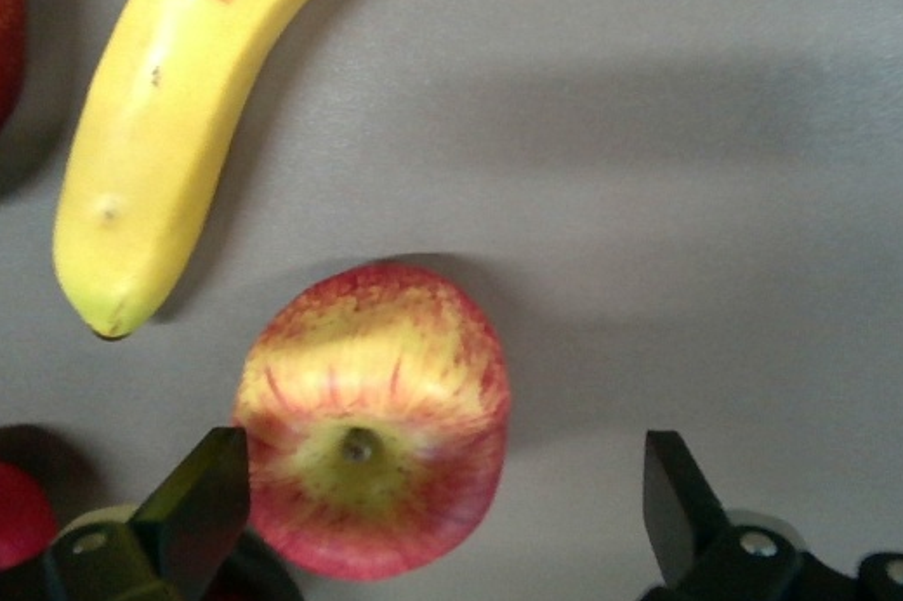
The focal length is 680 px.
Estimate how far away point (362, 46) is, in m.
0.200
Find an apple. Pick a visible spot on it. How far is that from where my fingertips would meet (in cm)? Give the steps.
Where the fingertips would meet: pixel (446, 466), depth ~ 16.4 cm
Apple: pixel (372, 396), depth ~ 14.5 cm
Ahead = object depth - fingertip depth = 14.5 - 16.4 = -1.9 cm
Right of the fingertips ~ -1.5 cm
Down from the fingertips ~ -2.2 cm
Straight-line distance = sqrt(ahead**2 + right**2 + down**2) = sqrt((-1.9)**2 + (-1.5)**2 + (-2.2)**2) = 3.3 cm
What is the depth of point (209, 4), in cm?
16.3
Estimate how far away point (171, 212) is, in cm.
17.9
